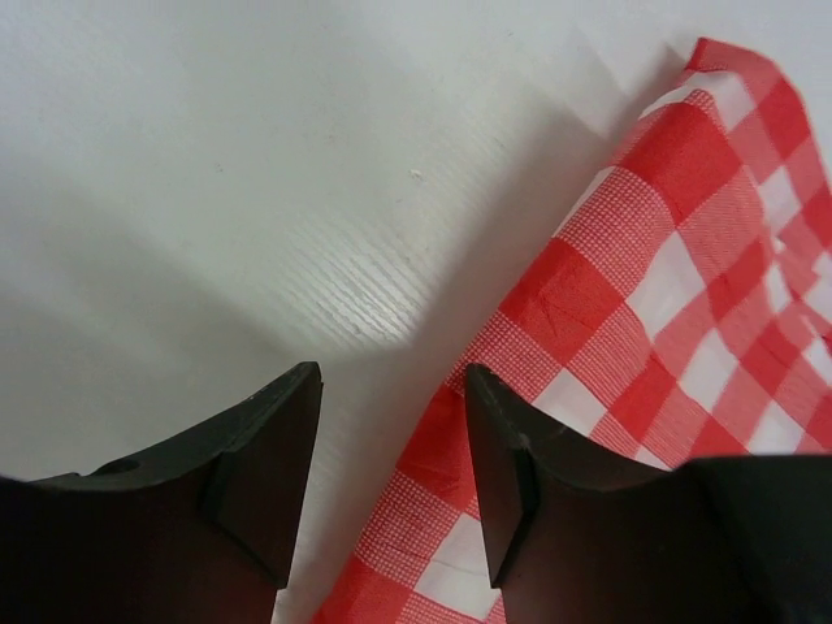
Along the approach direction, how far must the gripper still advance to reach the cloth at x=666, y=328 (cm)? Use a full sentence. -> The forward distance from the fingertips along the approach axis to the cloth is 2.4 cm.
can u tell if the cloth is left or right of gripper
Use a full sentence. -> Measured against the claw, the cloth lies right.
